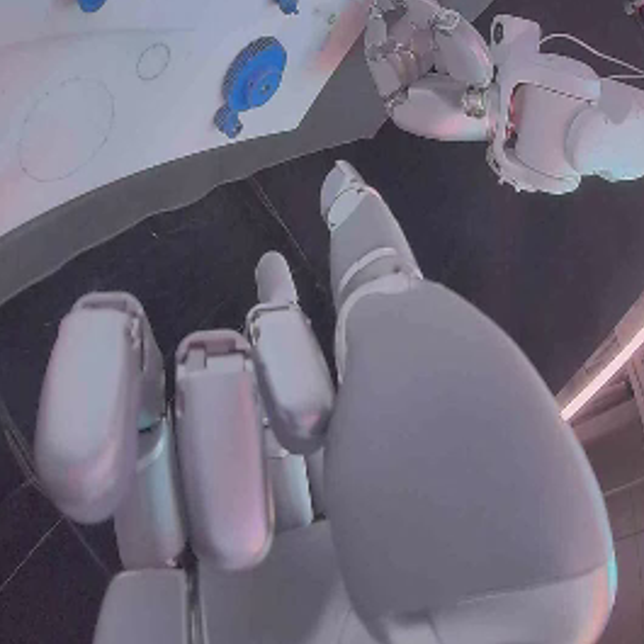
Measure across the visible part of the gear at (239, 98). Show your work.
Actual size ≈ 7.9 cm
Edges: (218, 130), (276, 43)
Size in the image = sqrt((276 - 218)^2 + (130 - 43)^2) = 105 px
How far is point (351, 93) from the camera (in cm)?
46.3
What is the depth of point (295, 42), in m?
0.257
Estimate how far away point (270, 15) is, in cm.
20.4
